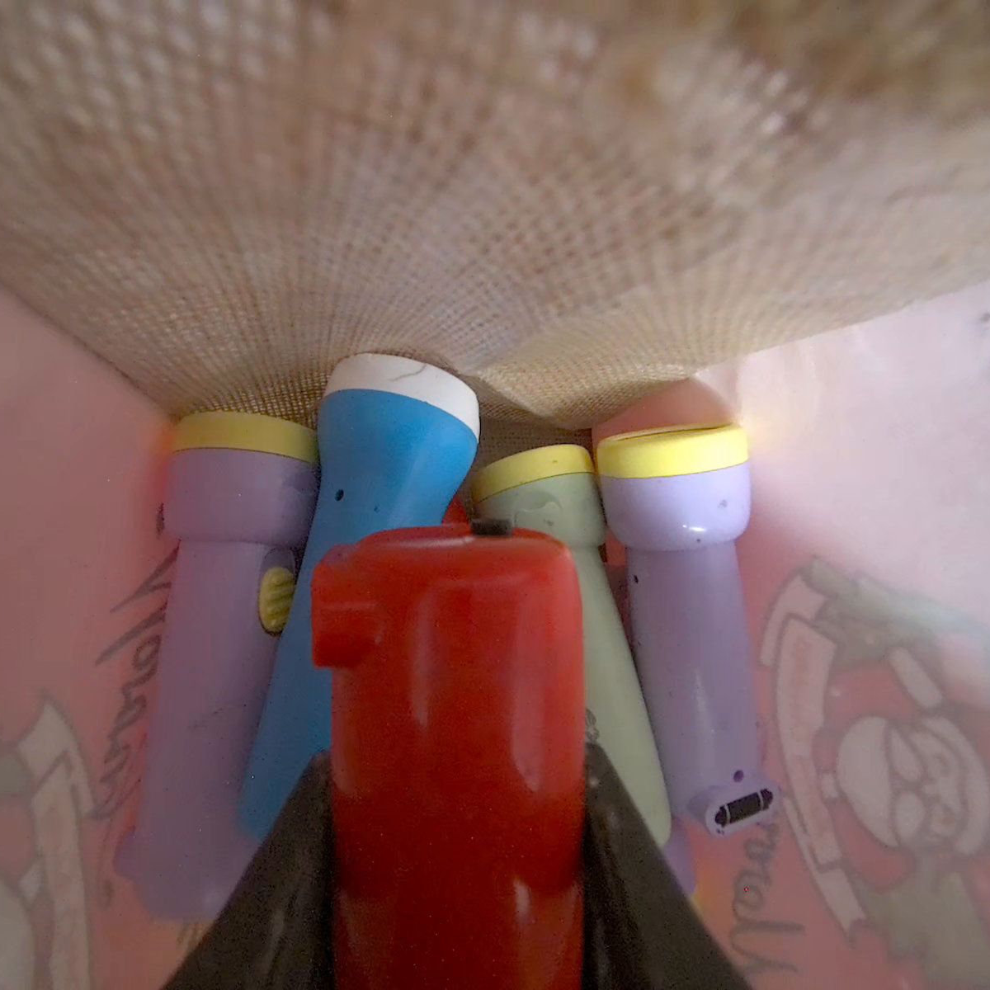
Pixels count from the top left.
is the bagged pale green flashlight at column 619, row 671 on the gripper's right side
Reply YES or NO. YES
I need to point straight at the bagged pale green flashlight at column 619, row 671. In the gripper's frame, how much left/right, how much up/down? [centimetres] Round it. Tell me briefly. Go 5cm to the right and 4cm down.
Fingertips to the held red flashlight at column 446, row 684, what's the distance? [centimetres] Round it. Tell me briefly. The held red flashlight at column 446, row 684 is 4cm away.
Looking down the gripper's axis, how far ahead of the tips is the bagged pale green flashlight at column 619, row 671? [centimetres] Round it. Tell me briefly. Roughly 7cm.
